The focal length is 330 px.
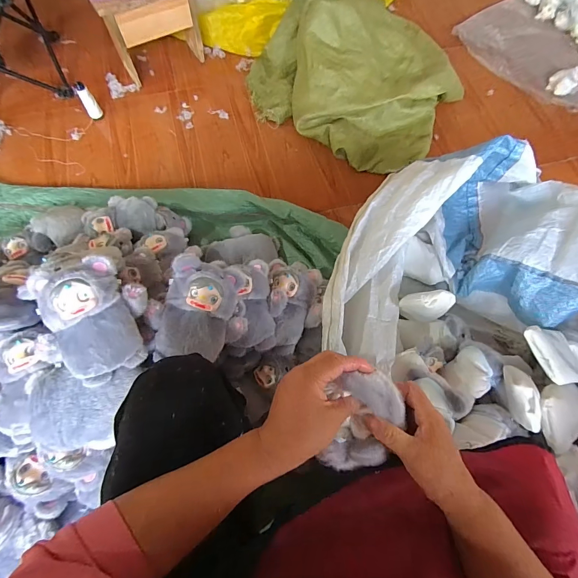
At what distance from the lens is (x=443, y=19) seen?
1258 millimetres

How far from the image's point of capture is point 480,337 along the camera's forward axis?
0.81 meters

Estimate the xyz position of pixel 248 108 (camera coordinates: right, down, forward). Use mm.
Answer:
(-132, -593, 1084)

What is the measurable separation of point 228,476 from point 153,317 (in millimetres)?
321

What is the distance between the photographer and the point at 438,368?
26.39 inches

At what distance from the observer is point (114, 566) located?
0.879 ft

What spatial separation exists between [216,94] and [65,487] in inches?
45.14

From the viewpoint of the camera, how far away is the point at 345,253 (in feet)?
2.24

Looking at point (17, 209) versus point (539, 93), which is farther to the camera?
point (539, 93)

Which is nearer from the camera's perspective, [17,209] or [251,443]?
[251,443]

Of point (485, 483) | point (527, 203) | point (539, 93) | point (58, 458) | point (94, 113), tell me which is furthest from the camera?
point (539, 93)

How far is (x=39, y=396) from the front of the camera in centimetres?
50.1

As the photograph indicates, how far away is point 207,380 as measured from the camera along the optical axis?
39.4cm

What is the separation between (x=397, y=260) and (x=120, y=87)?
1.07m

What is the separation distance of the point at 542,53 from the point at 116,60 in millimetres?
1523

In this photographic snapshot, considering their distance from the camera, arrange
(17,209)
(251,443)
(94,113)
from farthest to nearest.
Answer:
1. (94,113)
2. (17,209)
3. (251,443)

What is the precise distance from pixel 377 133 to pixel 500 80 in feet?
1.62

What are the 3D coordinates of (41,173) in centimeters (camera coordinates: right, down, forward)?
(-72.9, -34.0, 96.9)

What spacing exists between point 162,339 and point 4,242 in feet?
1.99

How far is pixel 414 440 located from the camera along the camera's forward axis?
337 millimetres

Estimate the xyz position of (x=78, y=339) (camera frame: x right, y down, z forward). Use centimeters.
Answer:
(-31.9, 7.7, 49.7)

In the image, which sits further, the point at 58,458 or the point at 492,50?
the point at 492,50

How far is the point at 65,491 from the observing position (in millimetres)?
567
